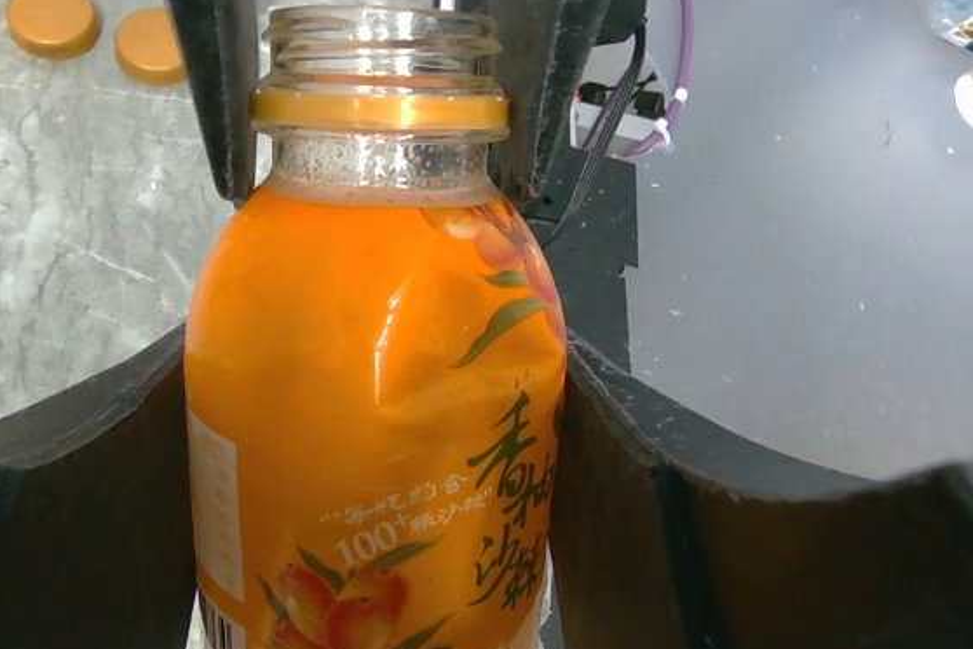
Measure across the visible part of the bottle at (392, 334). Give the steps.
Actual size: about 5.6 cm
Endpoints: (187, 334), (564, 334)
Size in the image = 564 - 187 = 377 px
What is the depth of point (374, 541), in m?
0.091
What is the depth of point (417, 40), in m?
0.093
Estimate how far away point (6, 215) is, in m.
0.298
